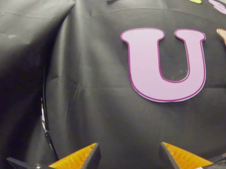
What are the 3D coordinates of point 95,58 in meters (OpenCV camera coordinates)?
(-0.053, -0.085, 0.342)

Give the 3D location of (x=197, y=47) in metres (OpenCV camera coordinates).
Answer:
(0.246, -0.139, 0.285)

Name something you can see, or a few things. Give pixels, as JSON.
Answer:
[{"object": "black cloth wall", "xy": [14, 70]}, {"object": "thin dark cable", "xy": [45, 121]}]

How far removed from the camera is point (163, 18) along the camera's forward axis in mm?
327

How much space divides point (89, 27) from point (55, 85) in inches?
9.39

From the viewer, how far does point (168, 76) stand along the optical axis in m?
0.297

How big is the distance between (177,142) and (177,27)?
41.0cm

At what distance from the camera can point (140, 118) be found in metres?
0.290

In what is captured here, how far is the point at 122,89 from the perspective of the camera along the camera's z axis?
12.30 inches

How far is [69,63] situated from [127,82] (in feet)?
0.584

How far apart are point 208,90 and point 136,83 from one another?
216 mm

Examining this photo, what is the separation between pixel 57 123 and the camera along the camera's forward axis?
30.3 centimetres

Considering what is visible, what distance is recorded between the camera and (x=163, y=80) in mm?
296

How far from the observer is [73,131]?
30.5cm

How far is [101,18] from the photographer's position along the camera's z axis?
1.219 feet

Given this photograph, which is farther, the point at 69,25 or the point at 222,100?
the point at 69,25
